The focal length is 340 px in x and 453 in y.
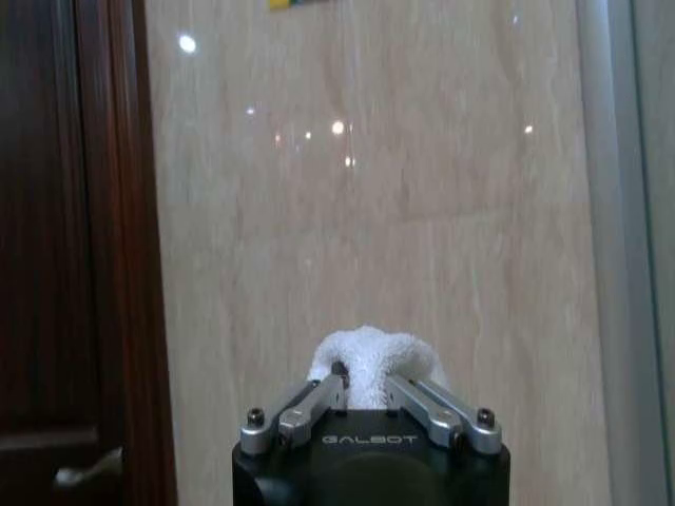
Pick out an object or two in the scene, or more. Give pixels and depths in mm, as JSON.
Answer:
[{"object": "white cloth", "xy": [368, 365], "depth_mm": 174}]

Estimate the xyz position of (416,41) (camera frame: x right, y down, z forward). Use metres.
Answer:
(0.089, -0.192, 0.399)

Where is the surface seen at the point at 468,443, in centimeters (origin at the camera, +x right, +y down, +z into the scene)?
(5.0, 5.4, 13.3)

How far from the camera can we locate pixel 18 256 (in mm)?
569

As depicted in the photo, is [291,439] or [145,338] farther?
[145,338]

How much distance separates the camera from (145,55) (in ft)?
1.411

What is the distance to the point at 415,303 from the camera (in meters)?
0.394

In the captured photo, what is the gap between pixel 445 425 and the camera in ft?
0.427

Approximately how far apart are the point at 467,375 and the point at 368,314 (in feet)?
0.406

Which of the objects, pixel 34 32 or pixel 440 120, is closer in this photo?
pixel 440 120

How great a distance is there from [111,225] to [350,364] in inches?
15.52

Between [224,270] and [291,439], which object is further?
[224,270]

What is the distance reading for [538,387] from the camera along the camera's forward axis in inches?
14.86

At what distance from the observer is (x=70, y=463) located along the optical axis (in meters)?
0.552

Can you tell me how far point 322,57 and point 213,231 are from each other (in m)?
0.209

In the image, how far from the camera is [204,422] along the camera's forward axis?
1.385 feet

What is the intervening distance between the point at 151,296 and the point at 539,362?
458 millimetres

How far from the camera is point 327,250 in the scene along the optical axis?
0.407 metres
